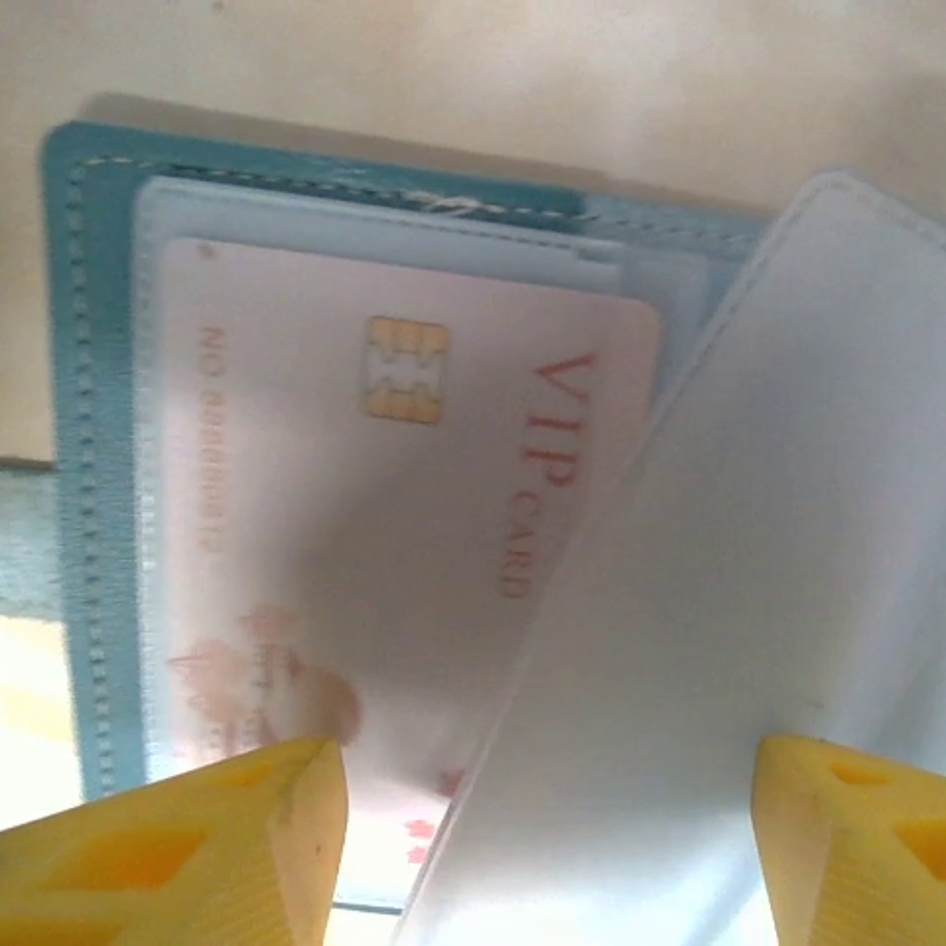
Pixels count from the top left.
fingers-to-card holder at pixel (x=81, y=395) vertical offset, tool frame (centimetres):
4.2 up
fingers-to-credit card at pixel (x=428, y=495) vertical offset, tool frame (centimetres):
3.2 up
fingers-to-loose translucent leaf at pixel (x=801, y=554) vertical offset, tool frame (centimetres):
2.4 up
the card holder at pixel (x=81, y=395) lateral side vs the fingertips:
left
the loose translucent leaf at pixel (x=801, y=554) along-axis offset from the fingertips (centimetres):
1.1
